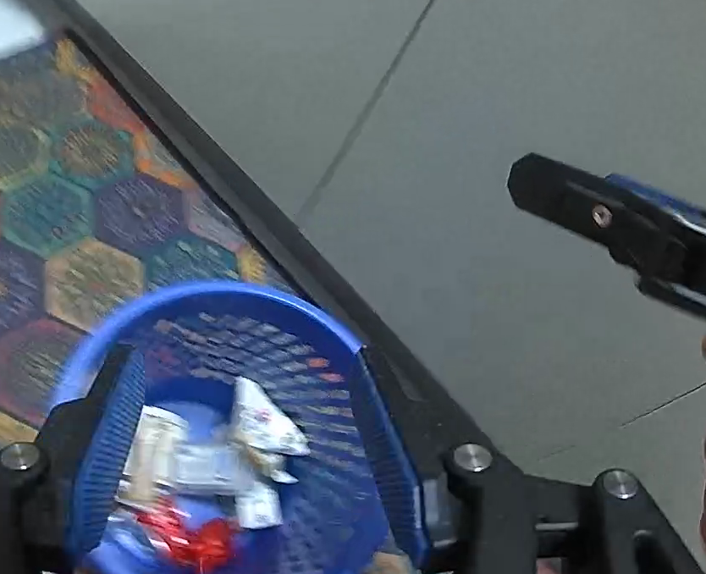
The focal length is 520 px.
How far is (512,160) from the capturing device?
16.29 inches

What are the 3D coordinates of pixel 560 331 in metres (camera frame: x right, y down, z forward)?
(0.202, 0.046, 0.478)

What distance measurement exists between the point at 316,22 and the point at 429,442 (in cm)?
45.3

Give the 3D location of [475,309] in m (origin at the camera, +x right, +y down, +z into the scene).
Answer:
(0.126, 0.025, 0.528)

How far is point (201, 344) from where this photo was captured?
1.442 ft

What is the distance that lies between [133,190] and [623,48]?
60.6 cm

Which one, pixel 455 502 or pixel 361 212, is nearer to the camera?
pixel 455 502

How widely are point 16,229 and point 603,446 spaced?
0.738 m

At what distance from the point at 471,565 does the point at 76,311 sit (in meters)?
0.588

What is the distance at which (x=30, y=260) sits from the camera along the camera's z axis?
0.542 m

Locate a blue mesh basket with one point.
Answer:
(220, 295)

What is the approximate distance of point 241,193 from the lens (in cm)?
66.8

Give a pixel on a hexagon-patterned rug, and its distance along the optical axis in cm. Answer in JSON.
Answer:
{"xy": [51, 209], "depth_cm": 58.5}

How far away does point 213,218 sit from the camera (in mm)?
693

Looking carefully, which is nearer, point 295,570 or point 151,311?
point 151,311

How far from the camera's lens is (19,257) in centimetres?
53.5

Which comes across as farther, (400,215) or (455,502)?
(400,215)

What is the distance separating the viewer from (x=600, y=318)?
0.442 metres

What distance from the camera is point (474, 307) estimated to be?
528mm
